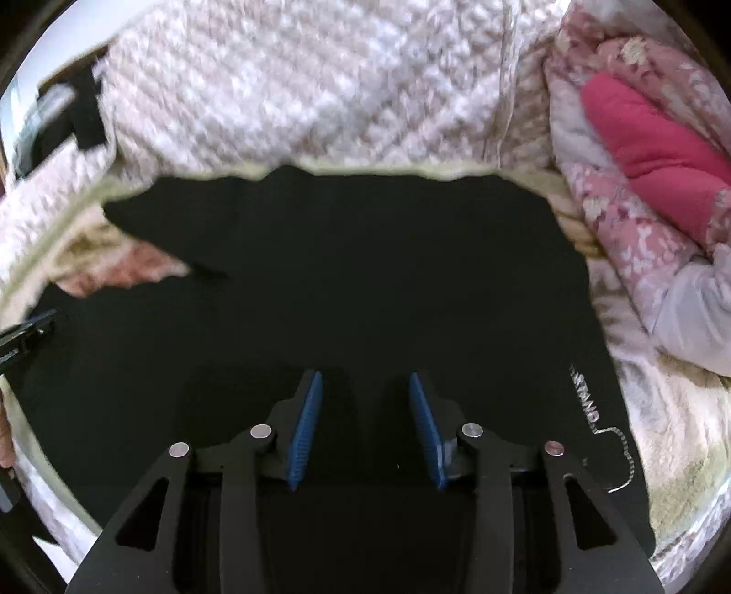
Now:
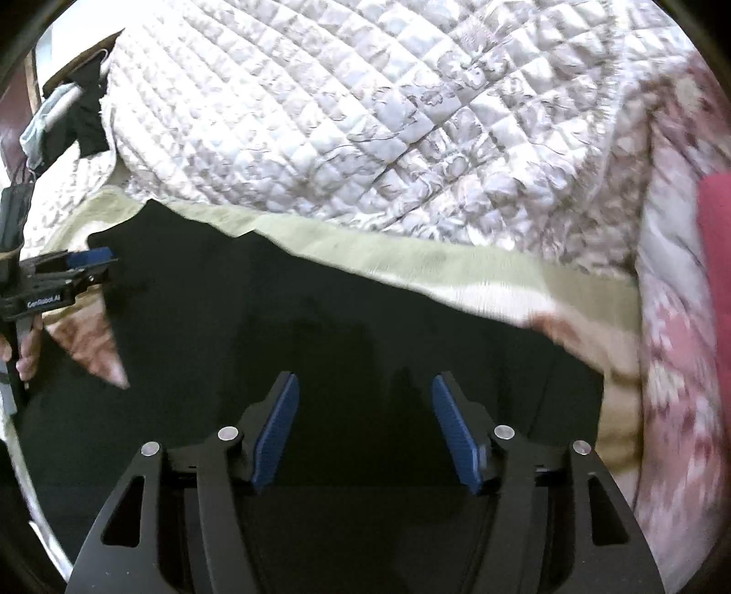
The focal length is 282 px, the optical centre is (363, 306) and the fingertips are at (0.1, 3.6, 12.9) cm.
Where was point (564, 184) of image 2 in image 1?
[489, 117]
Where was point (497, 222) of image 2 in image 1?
[449, 151]
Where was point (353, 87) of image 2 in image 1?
[344, 68]
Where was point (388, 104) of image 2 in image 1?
[369, 78]
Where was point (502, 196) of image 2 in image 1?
[449, 130]
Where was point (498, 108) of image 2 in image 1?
[439, 76]
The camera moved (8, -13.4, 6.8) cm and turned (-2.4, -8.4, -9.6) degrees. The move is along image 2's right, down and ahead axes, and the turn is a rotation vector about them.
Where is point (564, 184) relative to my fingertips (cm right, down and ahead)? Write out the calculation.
Same point in image 1: (489, 117)
Lens distortion: too large to triangulate
Estimated depth ≈ 19.7 cm
Right of the camera ≈ 18.9 cm
Down from the camera ≈ -11.5 cm
Offset = (right, down, depth) − fingertips = (18.9, -11.5, 19.7) − (0.1, 3.6, 12.9) = (18.8, -15.1, 6.8) cm
Between the fingers? no
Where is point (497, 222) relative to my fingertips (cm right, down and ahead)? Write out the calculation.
Same point in image 1: (449, 151)
Lens distortion: too large to triangulate
Estimated depth ≈ 26.3 cm
Right of the camera ≈ 14.0 cm
Down from the camera ≈ -8.8 cm
Offset = (right, down, depth) − fingertips = (14.0, -8.8, 26.3) − (0.1, 3.6, 12.9) = (13.9, -12.4, 13.4) cm
Between the fingers? no
